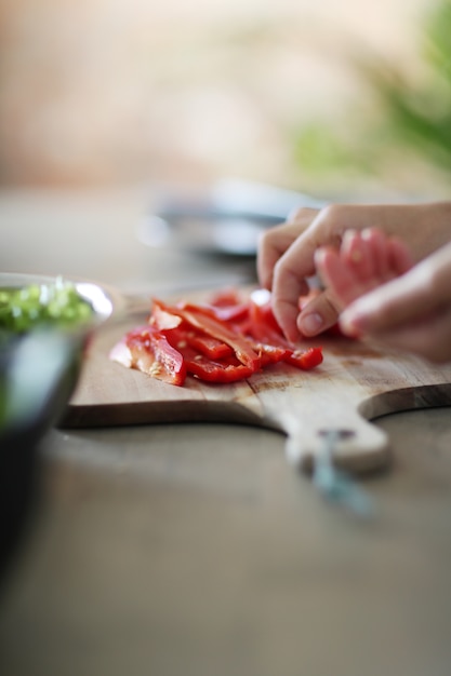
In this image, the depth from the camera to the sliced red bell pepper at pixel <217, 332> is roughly 29.5 inches.
